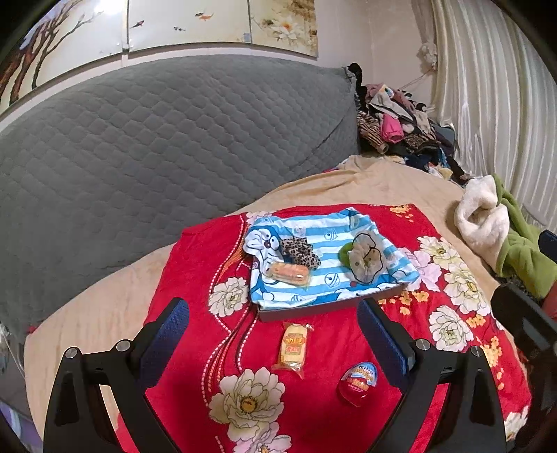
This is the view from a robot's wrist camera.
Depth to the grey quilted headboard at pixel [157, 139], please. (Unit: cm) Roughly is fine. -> The grey quilted headboard at pixel [157, 139] has a depth from the camera of 52 cm.
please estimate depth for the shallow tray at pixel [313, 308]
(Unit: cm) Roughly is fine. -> The estimated depth of the shallow tray at pixel [313, 308] from the camera is 37 cm.
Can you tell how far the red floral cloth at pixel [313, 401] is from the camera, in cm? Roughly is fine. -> Seen from the camera, the red floral cloth at pixel [313, 401] lies at a depth of 26 cm.
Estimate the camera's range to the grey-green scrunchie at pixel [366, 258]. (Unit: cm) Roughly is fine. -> From the viewpoint of this photo, the grey-green scrunchie at pixel [366, 258] is 44 cm away.
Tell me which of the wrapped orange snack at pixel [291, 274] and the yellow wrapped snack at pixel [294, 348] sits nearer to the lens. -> Of the two, the wrapped orange snack at pixel [291, 274] and the yellow wrapped snack at pixel [294, 348], the one nearest the camera is the yellow wrapped snack.
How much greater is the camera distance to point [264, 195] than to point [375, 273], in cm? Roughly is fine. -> Behind point [375, 273], at a greater camera distance, sits point [264, 195], by 45 cm.
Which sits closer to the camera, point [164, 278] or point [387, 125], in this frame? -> Between point [164, 278] and point [387, 125], the one more in the foreground is point [164, 278].
